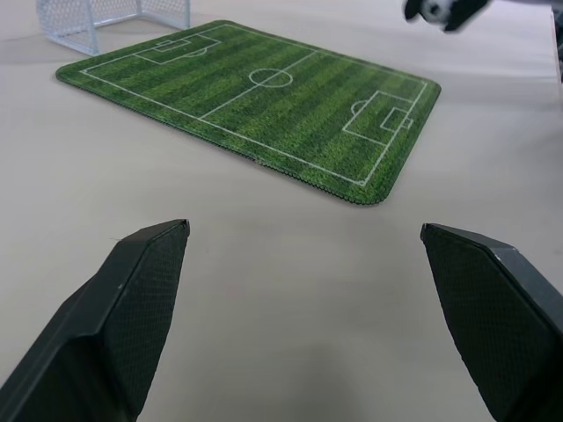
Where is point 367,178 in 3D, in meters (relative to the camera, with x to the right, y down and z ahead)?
(0.045, -0.018, 0.181)

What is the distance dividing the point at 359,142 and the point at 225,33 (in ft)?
0.673

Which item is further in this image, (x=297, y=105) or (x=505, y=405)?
(x=297, y=105)

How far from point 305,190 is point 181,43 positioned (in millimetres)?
209

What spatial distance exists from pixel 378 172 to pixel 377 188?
14mm

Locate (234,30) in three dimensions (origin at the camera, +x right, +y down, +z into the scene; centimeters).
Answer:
(-4.6, -18.0, 33.9)

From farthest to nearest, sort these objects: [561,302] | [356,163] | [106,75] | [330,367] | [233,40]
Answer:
[233,40], [106,75], [356,163], [330,367], [561,302]

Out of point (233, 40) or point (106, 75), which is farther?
point (233, 40)

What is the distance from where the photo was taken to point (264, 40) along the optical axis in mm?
328

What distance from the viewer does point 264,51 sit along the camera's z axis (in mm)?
307

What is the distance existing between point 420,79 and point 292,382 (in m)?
0.279

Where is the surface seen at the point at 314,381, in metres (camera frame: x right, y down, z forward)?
(0.010, 0.050, 0.102)

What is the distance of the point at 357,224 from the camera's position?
15.9 centimetres

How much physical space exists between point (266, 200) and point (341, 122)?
90mm

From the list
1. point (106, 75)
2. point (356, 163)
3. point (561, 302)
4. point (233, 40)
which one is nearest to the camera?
point (561, 302)

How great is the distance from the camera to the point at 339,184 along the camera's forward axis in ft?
0.579

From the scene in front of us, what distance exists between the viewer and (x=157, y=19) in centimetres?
33.3

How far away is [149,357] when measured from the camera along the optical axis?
72mm

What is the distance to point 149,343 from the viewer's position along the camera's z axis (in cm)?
7.2

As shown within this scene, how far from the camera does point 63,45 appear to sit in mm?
270

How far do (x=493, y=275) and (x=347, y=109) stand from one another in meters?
0.188

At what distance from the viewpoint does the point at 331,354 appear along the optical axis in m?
0.108

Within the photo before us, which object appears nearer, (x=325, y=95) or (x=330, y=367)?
(x=330, y=367)
